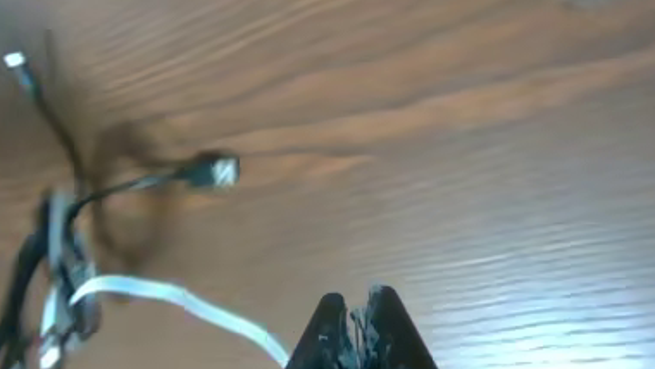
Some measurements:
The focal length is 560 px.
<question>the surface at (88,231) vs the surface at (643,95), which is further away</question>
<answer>surface at (88,231)</answer>
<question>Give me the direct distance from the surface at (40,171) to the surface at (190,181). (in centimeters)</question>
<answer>14.8</answer>
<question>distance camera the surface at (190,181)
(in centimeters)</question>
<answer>33.7</answer>
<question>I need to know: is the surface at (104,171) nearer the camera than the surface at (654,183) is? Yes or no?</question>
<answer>no</answer>
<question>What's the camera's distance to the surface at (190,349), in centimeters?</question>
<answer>35.0</answer>
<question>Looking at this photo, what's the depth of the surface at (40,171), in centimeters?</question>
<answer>41.2</answer>
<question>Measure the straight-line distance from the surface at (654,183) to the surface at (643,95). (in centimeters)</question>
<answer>3.4</answer>
